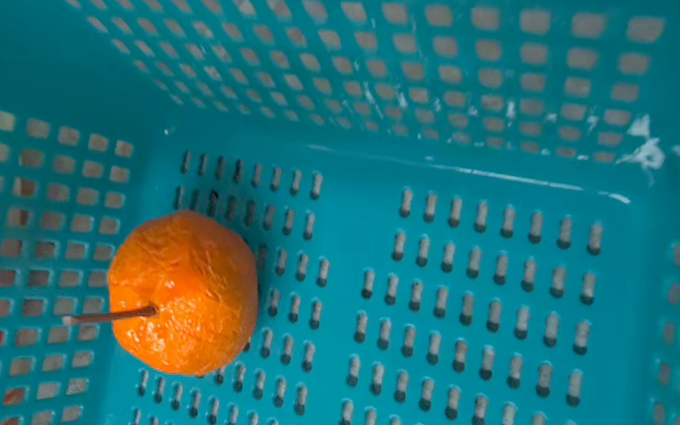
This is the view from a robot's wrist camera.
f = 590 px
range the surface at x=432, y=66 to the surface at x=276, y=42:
4.6 cm
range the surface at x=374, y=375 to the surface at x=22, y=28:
16.9 cm
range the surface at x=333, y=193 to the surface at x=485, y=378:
8.0 cm
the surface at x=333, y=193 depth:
23.0 cm
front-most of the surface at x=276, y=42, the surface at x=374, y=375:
the surface at x=276, y=42
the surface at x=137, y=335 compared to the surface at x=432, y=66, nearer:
the surface at x=432, y=66
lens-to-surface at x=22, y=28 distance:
18.4 cm
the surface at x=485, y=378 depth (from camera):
21.4 cm
